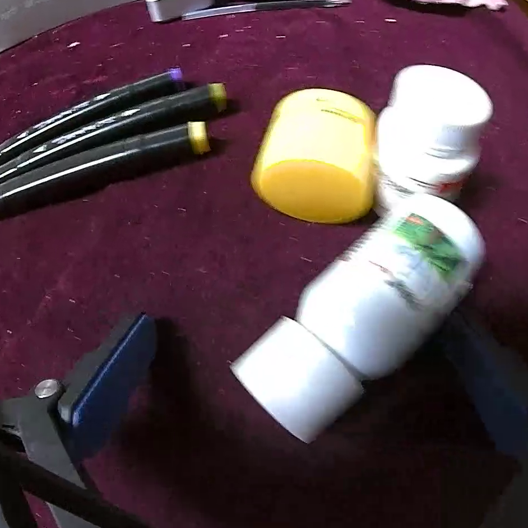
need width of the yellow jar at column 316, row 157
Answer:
40 mm
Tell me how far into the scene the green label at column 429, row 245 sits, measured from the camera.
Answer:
90 mm
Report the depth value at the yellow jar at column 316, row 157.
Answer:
105 mm
